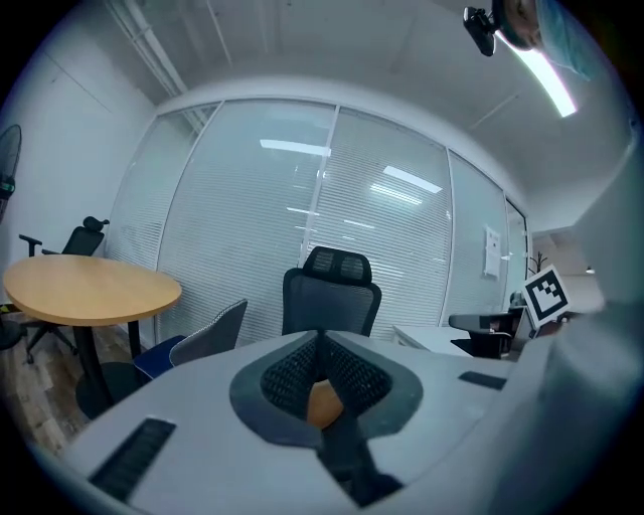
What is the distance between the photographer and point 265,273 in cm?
86.4

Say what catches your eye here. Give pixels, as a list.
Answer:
- bag [322,402]

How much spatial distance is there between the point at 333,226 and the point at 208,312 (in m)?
0.963

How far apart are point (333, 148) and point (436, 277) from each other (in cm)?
118.4

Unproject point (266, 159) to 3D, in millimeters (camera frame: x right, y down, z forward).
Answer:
(-378, -666, 900)

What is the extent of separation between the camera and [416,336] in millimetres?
708

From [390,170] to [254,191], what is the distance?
3.168 feet

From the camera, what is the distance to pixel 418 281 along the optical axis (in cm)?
93.0

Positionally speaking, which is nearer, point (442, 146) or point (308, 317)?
point (308, 317)

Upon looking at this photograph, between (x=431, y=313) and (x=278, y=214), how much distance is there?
49.24 inches

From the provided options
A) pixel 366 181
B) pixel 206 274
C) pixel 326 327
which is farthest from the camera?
pixel 366 181

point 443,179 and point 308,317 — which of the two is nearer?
point 308,317

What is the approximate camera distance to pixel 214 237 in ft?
2.767

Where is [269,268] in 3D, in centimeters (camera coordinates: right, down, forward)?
(-30.9, 6.7, 86.8)

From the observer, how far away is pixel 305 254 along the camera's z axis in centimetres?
88.5

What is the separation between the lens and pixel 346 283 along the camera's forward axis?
0.784 m

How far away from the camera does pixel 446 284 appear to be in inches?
37.26

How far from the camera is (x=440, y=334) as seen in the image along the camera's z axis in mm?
743
